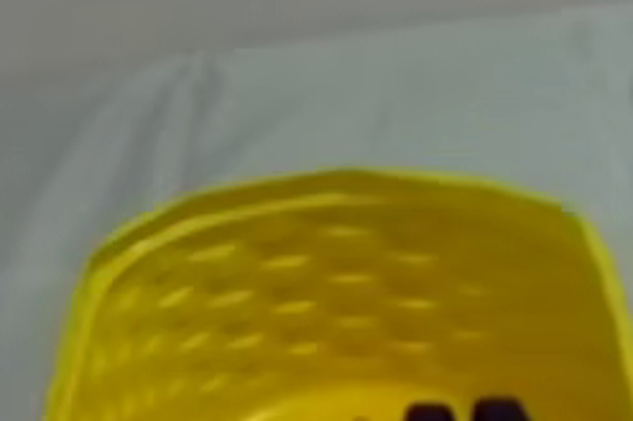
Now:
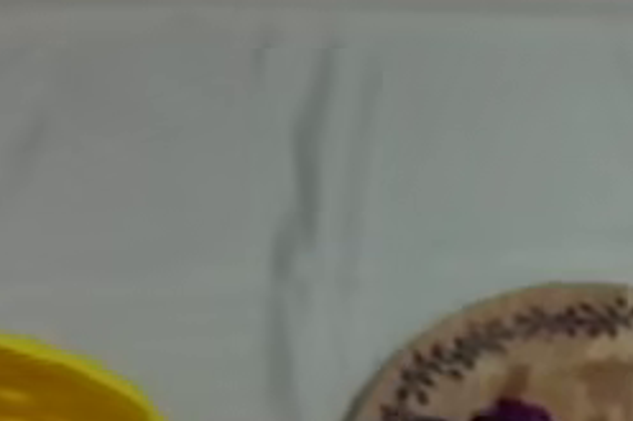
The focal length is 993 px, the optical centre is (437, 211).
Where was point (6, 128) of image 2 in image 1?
[351, 128]
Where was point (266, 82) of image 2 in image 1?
[595, 64]
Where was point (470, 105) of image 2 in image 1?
out of view
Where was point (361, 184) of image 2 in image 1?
out of view
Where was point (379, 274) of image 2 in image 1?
out of view
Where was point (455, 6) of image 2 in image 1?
out of view
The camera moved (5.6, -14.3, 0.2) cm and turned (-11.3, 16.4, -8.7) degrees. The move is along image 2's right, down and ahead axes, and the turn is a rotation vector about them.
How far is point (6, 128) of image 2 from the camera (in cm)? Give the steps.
Same point in image 1: (351, 128)
Lens distortion: too large to triangulate
Depth ≈ 56.7 cm
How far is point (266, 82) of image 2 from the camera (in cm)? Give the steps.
Same point in image 1: (595, 64)
Lens distortion: small
With the camera's turn undone = (595, 64) rotated by (11.3, -16.4, 8.7) degrees = (346, -138)
Parallax in y = -138 - 82 = -220 px
Pixels from centre = -138 - 211 = -349 px
Depth = (focal length × move down - pixels from centre × move ahead) / parallax = (993 × (-14.3) - (-349) × 0.2) / (-220) = (-14199.9 - (-69.8)) / (-220) = -14130.1 / (-220) = 64.2 cm
